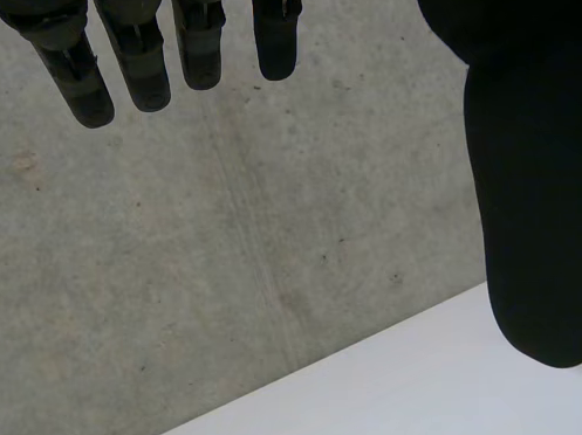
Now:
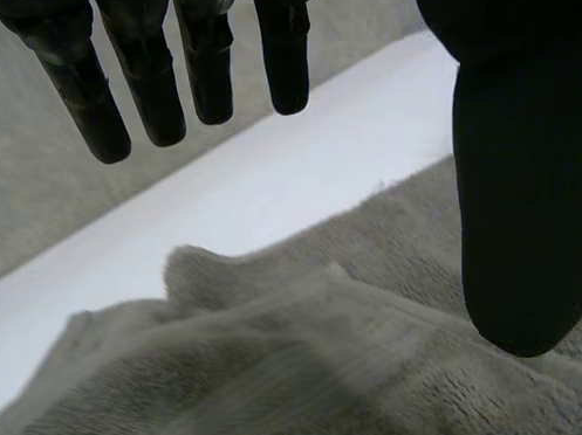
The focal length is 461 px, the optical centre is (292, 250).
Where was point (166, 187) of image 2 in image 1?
[339, 364]
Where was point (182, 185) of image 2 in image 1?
[355, 366]
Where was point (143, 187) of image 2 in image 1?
[316, 357]
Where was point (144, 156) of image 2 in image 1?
[321, 328]
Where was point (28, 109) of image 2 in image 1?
[240, 281]
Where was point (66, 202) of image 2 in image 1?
[249, 363]
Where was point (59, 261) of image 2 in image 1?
[237, 422]
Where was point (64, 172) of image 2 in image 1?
[255, 337]
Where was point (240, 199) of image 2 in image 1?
[421, 407]
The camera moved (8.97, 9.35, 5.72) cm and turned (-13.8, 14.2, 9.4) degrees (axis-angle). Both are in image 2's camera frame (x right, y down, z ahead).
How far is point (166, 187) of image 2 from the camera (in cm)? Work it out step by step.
In image 1: (339, 364)
Lens distortion: small
With the camera's turn undone = (339, 364) rotated by (13.8, -14.2, -9.4) degrees = (233, 251)
Parallax in x = 233 - 166 = 67 px
Pixels from centre = 233 - 292 = -59 px
Depth = (focal length × move right - pixels from centre × move ahead) / parallax = (461 × 8.97 - (-59) × 5.72) / 67 = (4135.17 - (-337.48)) / 67 = 4472.65 / 67 = 66.8 cm
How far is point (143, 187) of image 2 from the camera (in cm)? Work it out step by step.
In image 1: (316, 357)
Lens distortion: small
With the camera's turn undone = (316, 357) rotated by (13.8, -14.2, -9.4) degrees = (209, 249)
Parallax in x = 209 - 143 = 66 px
Pixels from centre = 209 - 292 = -83 px
Depth = (focal length × move right - pixels from centre × move ahead) / parallax = (461 × 8.97 - (-83) × 5.72) / 66 = (4135.17 - (-474.76)) / 66 = 4609.93 / 66 = 69.8 cm
